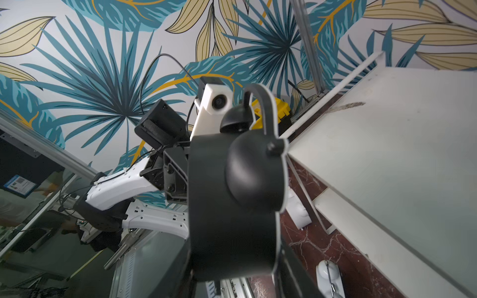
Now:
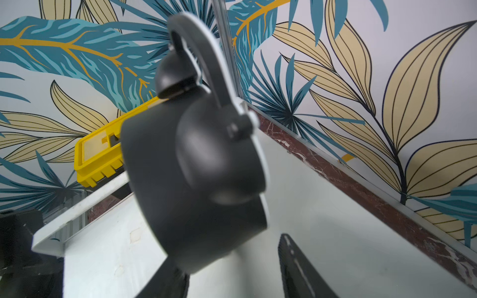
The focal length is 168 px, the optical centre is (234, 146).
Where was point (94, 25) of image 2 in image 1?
[219, 57]
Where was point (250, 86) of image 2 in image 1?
[334, 74]
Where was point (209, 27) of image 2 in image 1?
[292, 35]
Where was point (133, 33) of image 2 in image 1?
[241, 55]
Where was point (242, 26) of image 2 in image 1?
[325, 22]
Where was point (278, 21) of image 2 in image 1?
[369, 2]
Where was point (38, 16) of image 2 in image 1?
[194, 61]
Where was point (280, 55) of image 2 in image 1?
[373, 31]
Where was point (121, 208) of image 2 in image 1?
[310, 130]
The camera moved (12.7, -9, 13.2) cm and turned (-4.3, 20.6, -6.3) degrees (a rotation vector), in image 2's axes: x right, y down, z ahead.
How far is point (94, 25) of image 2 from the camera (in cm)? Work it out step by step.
Same point in image 1: (219, 57)
Lens distortion: small, but non-square pixels can throw off triangulation
Depth by eye ≈ 43.2 cm
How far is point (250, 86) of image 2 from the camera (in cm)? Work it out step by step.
Same point in image 1: (334, 74)
Lens distortion: small
Without the rotation = (334, 74) rotated by (4.3, -20.6, 6.3) degrees = (273, 77)
Shift in x = 273 − 250 = 23 px
Pixels from centre = 273 − 234 = 39 px
Depth = (focal length × move right − pixels from centre × move ahead) ÷ shift = (168 × 12.7 − 39 × 13.2) ÷ 23 = (2133.6 − 514.8) ÷ 23 = 1618.8 ÷ 23 = 70.4 cm
